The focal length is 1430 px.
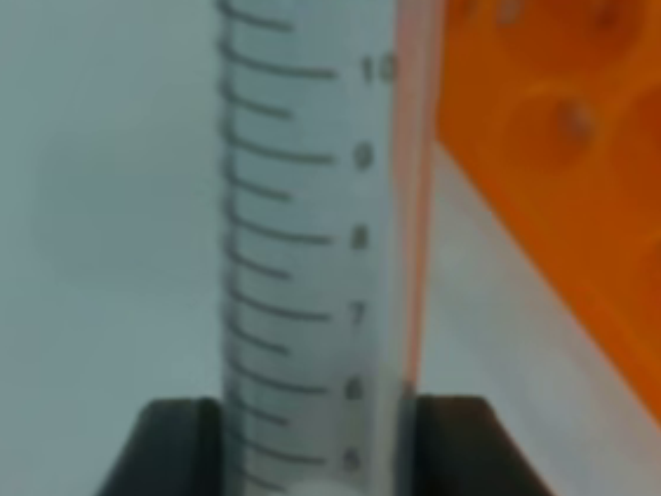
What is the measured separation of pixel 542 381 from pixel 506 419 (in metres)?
0.011

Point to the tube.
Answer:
(316, 43)

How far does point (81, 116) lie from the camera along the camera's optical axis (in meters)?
0.354

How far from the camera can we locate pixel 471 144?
290 millimetres

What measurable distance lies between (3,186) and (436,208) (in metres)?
0.109

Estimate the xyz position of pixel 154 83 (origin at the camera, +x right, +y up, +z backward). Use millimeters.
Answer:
(-44, 41, -352)

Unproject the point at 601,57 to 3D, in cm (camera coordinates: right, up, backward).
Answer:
(5.2, 3.7, -27.9)

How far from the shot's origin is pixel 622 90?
10.61 inches

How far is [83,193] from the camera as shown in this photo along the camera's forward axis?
0.348 metres

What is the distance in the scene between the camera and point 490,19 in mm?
285

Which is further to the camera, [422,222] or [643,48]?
[422,222]

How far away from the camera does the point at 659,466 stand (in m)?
0.301

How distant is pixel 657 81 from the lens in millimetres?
269

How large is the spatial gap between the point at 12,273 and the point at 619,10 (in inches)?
6.21

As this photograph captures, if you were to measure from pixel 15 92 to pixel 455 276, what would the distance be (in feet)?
0.407

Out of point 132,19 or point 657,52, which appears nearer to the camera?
point 657,52

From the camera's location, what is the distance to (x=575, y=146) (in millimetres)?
273

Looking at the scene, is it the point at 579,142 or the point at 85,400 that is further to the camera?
the point at 85,400
